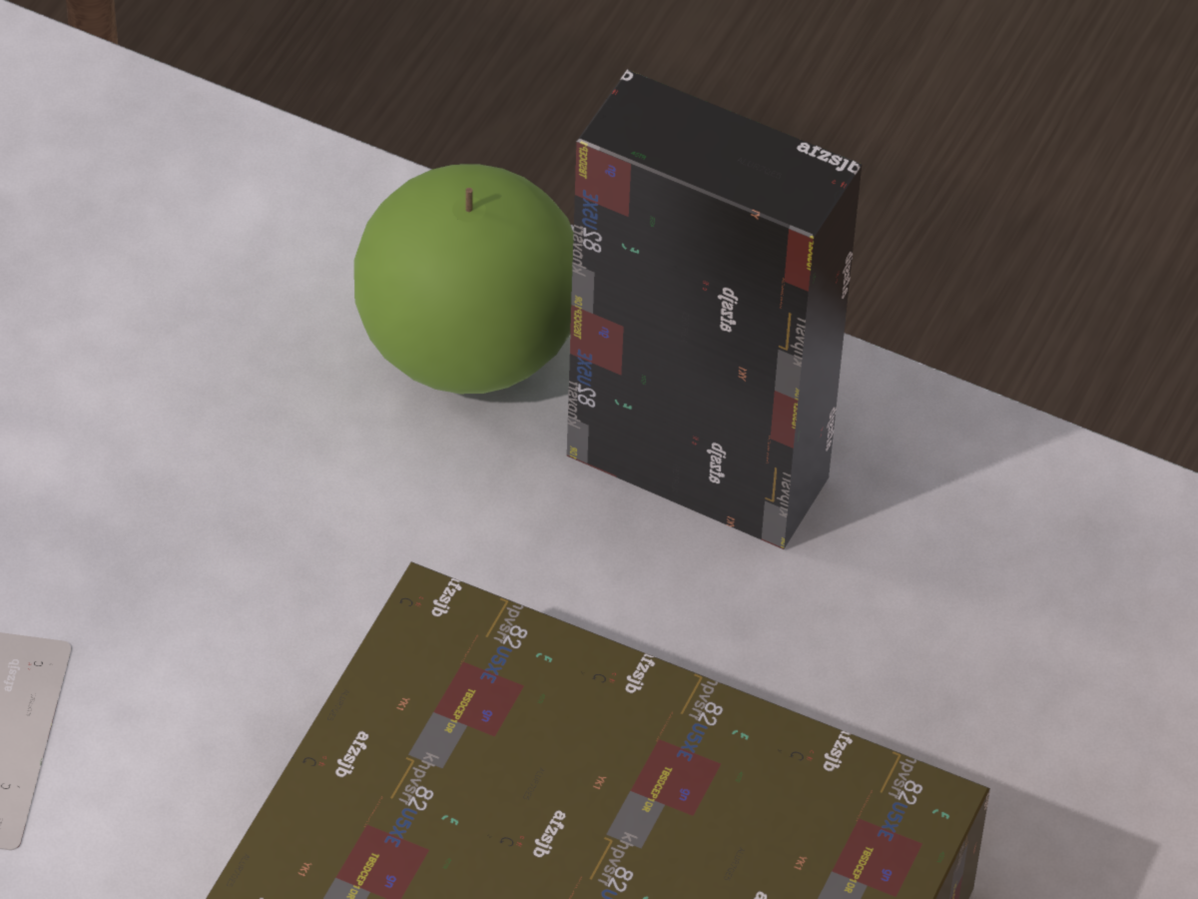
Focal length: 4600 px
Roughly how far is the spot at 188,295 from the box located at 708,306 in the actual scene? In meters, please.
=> 0.24 m
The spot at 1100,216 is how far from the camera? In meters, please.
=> 2.90 m
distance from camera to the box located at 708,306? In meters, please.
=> 1.54 m
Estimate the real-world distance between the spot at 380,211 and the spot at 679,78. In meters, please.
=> 1.35 m
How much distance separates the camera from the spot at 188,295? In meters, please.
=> 1.68 m
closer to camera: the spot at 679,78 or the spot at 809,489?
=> The spot at 809,489
